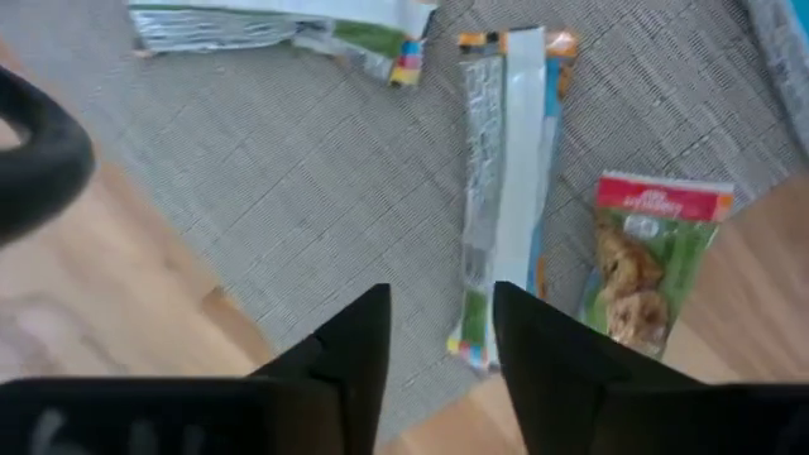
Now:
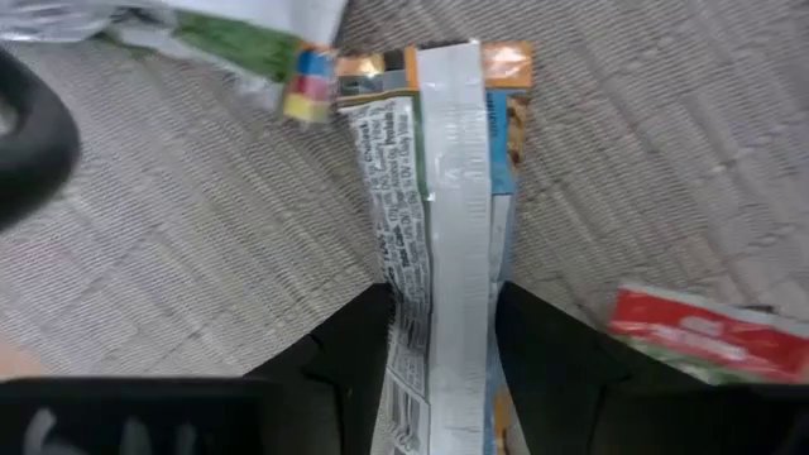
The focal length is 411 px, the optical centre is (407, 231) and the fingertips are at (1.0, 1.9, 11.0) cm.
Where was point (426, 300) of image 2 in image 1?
[496, 182]
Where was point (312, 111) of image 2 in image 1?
[409, 77]
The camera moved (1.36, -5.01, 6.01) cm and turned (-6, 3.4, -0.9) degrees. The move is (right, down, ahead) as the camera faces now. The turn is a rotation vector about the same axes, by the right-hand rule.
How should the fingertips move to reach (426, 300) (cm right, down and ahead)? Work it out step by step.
In image 1: (496, 182)
Lens distortion: small
Corrected for the turn = (496, 182) rotated by (6, -3.4, 0.9) degrees = (473, 140)
Shift in y = 140 − 300 = -160 px
Pixels from centre = 140 − 231 = -91 px
Depth = (focal length × move down − pixels from centre × move ahead) ÷ shift = (411 × (-5.01) − (-91) × 6.01) ÷ (-160) = (-2059.11 − (-546.91)) ÷ (-160) = -1512.2 ÷ (-160) = 9.5 cm
Right of the camera = (x − centre x) × depth ÷ focal length = (426 − 407) × 9.5 ÷ 411 = 0.4 cm
Down from the camera = (y − centre y) × depth ÷ focal length = (300 − 231) × 9.5 ÷ 411 = 1.6 cm
Offset = (right, down, depth) − fingertips = (0.4, 1.6, 9.5) − (1.0, 1.9, 11.0) = (-0.6, -0.3, -1.5) cm
Between the fingers? yes
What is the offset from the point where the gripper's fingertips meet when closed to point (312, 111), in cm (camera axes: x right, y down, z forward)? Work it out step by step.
In image 1: (409, 77)
Lens distortion: small
Corrected for the turn = (409, 77) rotated by (6, -3.4, 0.9) degrees = (387, 25)
Shift in y = 25 − 111 = -86 px
Pixels from centre = 25 − 231 = -206 px
Depth = (focal length × move down − pixels from centre × move ahead) ÷ shift = (411 × (-5.01) − (-206) × 6.01) ÷ (-86) = (-2059.11 − (-1238.06)) ÷ (-86) = -821.05 ÷ (-86) = 9.5 cm
Right of the camera = (x − centre x) × depth ÷ focal length = (312 − 407) × 9.5 ÷ 411 = -2.2 cm
Down from the camera = (y − centre y) × depth ÷ focal length = (111 − 231) × 9.5 ÷ 411 = -2.8 cm
Offset = (right, down, depth) − fingertips = (-2.2, -2.8, 9.5) − (1.0, 1.9, 11.0) = (-3.2, -4.7, -1.5) cm
Between the fingers? no
